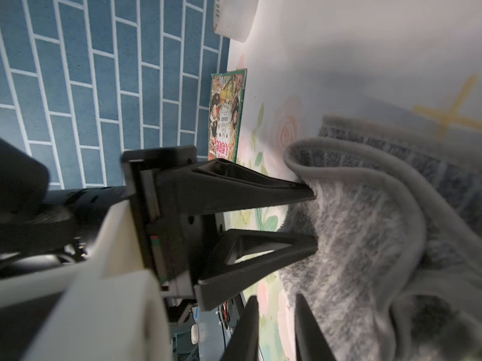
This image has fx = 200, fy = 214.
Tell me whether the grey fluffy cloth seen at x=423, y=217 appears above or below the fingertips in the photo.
Above.

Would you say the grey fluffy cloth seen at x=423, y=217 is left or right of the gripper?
Right.

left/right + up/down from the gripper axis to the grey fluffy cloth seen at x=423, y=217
61 millimetres to the right; 41 millimetres up.

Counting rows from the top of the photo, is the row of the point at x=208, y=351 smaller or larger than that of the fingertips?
Larger.

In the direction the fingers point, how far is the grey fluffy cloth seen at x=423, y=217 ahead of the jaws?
6 millimetres.

